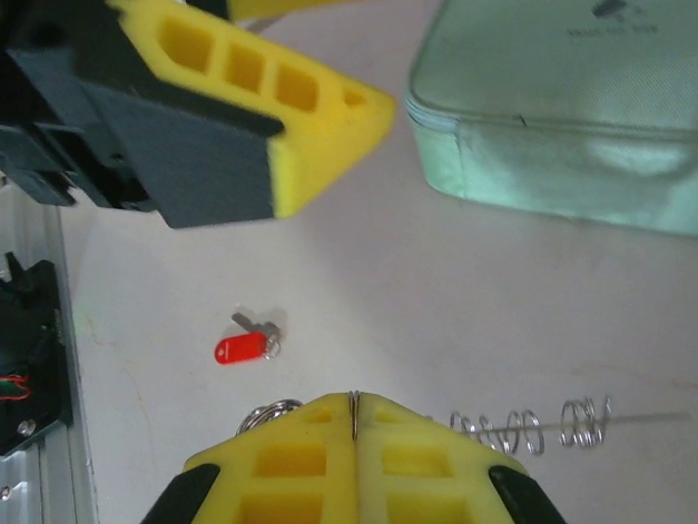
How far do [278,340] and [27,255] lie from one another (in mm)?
358

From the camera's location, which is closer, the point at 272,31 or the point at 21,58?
the point at 21,58

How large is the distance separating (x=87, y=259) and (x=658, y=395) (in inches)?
20.47

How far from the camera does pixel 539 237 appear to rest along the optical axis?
32.3cm

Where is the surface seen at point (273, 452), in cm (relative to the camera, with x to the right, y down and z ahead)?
(-1.2, 3.1, 7.1)

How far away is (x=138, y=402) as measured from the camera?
0.366m

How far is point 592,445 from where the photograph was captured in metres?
0.253

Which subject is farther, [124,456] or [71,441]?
[71,441]

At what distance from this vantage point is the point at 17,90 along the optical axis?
9.5cm

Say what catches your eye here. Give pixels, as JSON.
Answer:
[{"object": "keyring", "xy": [530, 429]}]

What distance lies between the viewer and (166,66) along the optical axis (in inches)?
3.31

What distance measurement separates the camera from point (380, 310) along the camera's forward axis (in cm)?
33.5

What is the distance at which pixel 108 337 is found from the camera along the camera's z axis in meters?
0.410

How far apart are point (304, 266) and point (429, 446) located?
31.1 cm

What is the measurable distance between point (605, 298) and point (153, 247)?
40.5 centimetres

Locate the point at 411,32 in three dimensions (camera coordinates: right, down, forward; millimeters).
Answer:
(69, -254, 480)

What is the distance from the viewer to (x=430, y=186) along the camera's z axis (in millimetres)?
375

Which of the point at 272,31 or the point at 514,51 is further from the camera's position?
the point at 272,31
